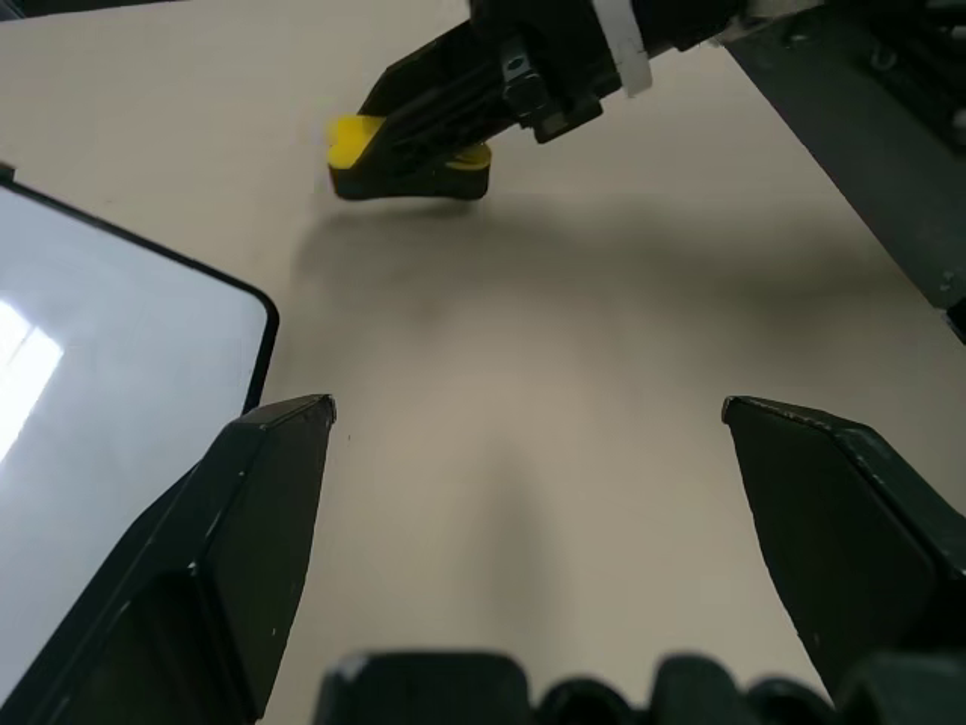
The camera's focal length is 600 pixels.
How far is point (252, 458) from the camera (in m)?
0.070
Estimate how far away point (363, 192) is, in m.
0.249
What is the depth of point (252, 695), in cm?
6.7
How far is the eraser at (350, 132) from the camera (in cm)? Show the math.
True size ~ 2.6 cm
Endpoints: (329, 165), (362, 114)
Apparent size = sqrt((362 - 329)**2 + (165 - 114)**2) = 61 px
Distance = focal length * true size / apparent size = 600 * 2.6 / 61 = 25.6 cm
